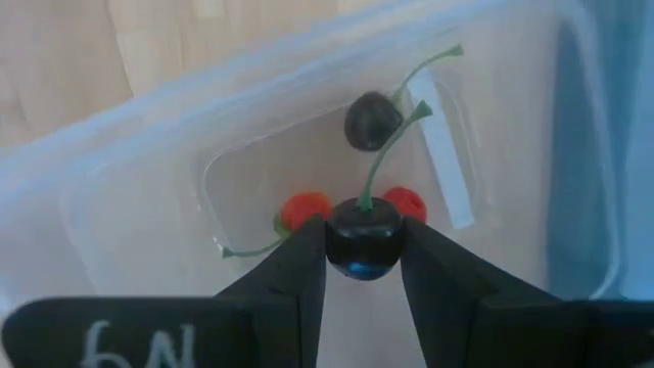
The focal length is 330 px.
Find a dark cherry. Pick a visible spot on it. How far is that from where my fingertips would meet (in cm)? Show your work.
Where the fingertips would meet: at (358, 239), depth ≈ 10.9 cm
Dark cherry: at (363, 237), depth ≈ 9.8 cm
Ahead = object depth - fingertip depth = 9.8 - 10.9 = -1.1 cm
Right of the fingertips ≈ 0.0 cm
Down from the fingertips ≈ -0.2 cm
Total distance = √(ahead² + right² + down²) = √((-1.1)² + 0.0² + (-0.2)²) = 1.1 cm
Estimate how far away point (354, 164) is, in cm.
15.6
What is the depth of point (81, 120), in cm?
14.2
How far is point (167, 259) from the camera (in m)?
0.16
